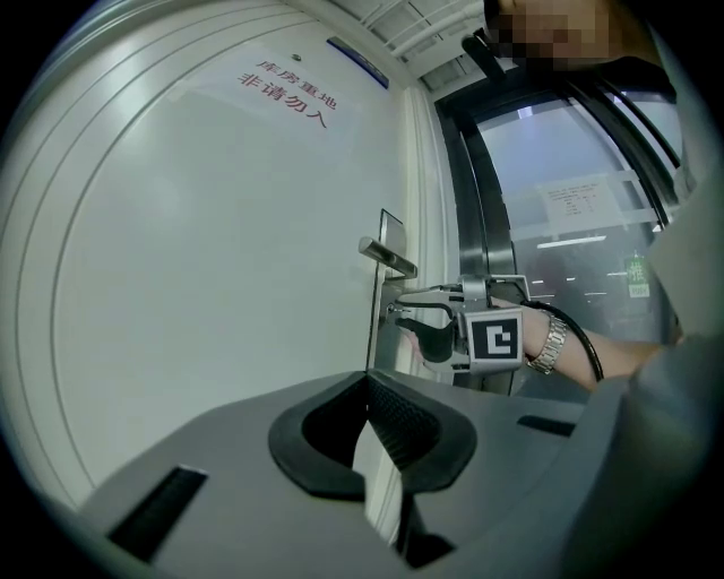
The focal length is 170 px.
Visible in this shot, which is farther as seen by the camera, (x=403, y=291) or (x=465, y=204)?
(x=465, y=204)

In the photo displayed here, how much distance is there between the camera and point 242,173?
160mm

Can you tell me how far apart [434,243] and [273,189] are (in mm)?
344

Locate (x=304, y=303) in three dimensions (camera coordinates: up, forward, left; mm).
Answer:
(-21, 212, 73)

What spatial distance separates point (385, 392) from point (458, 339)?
0.145 m

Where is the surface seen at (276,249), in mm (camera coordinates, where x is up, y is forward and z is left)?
(46, 191, 103)

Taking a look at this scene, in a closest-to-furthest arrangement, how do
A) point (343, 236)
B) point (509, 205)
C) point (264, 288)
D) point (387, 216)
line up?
point (264, 288) < point (343, 236) < point (387, 216) < point (509, 205)

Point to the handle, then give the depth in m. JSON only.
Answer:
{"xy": [388, 257], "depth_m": 0.223}

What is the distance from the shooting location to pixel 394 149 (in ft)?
1.215

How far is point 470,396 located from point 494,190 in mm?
869

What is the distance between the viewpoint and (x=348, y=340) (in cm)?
25.4

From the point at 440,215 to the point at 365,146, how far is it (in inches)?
9.66

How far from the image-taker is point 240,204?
0.162 meters

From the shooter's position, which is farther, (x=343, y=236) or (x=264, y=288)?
(x=343, y=236)

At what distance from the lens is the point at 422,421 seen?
6.0 cm

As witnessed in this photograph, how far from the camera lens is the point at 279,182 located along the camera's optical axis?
0.192m

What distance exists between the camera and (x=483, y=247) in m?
0.557

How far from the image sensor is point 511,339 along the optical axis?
0.124m

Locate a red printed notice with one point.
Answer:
(281, 94)
